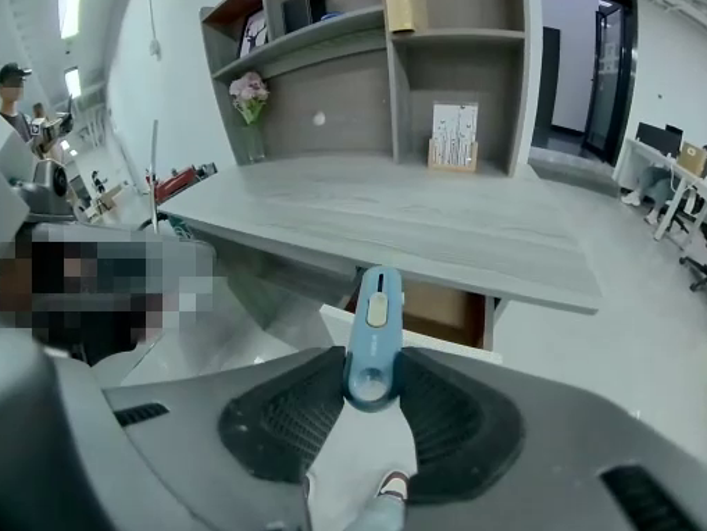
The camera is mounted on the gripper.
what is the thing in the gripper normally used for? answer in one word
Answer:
cutting
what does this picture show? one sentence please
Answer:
a gripper is holding a light blue cutter in front of a grey desk with shelves and an open drawer.
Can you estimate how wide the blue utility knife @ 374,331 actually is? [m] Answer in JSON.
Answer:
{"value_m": 0.032}
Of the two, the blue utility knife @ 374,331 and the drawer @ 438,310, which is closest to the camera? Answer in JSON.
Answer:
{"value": "blue utility knife"}
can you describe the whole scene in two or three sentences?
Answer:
this is a bright indoor workspace with a pale floor and a grey desk that has shelving built above it. there are flowers in a vase and a card on a wooden stand on the desk, and a drawer is pulled open underneath. a gripper holds a light blue tool up close, with people and equipment off to the left and another desk on the far right.
